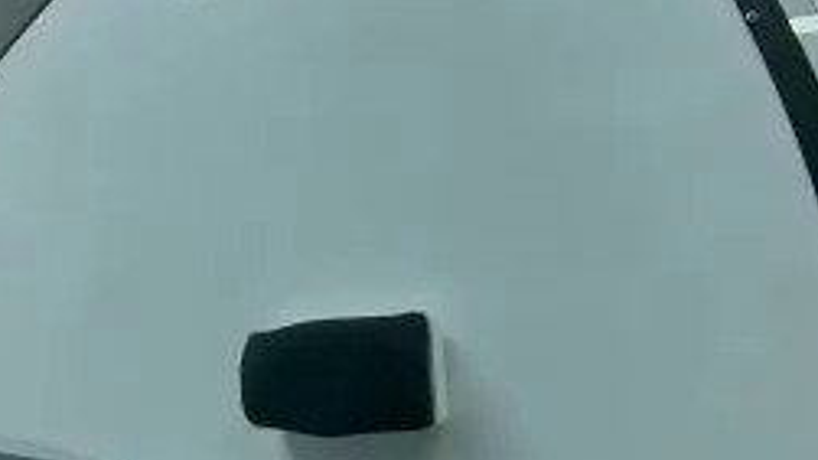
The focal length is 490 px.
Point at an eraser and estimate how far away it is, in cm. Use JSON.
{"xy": [343, 373], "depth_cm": 21.8}
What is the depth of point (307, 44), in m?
0.312
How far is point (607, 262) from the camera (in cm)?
19.8
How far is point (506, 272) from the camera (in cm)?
22.1
